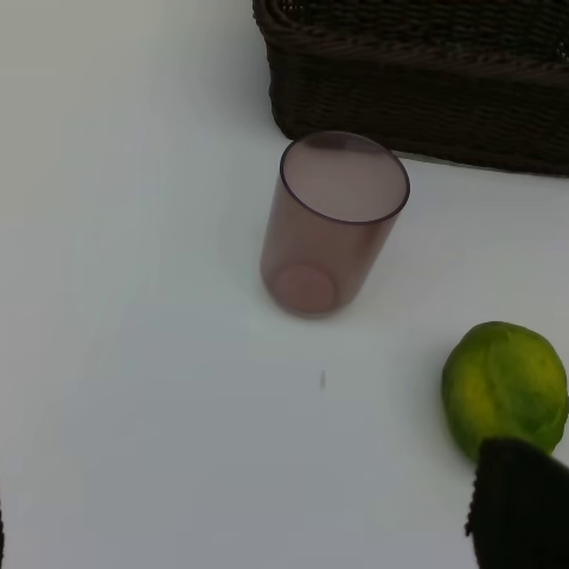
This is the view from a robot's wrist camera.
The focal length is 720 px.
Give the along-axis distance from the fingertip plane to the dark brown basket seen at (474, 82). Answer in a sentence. The approach depth from the fingertips to the dark brown basket is about 37 cm.
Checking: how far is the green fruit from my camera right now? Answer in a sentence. The green fruit lies at roughly 36 cm from the camera.
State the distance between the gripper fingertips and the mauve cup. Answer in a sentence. Right now, the mauve cup is 30 cm from the gripper tips.
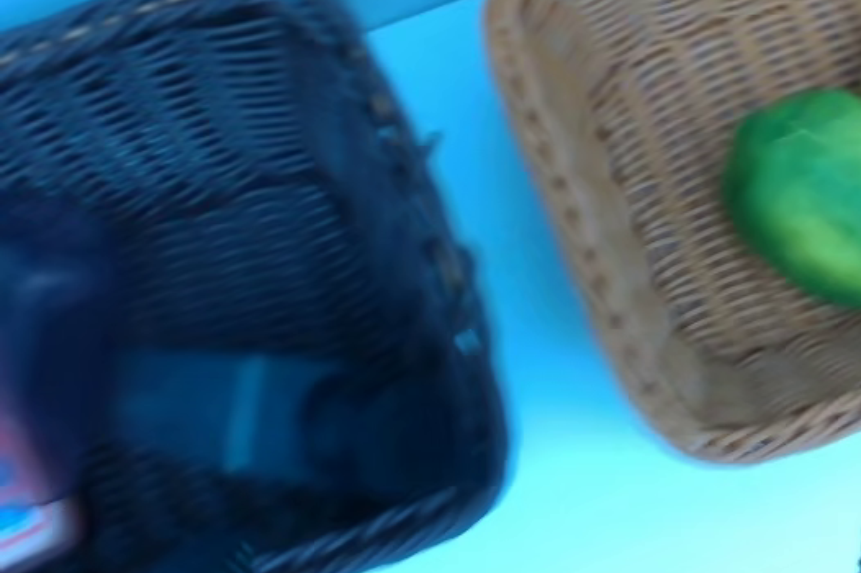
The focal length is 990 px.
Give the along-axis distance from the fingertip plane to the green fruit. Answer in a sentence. The approach depth from the fingertips to the green fruit is about 21 cm.
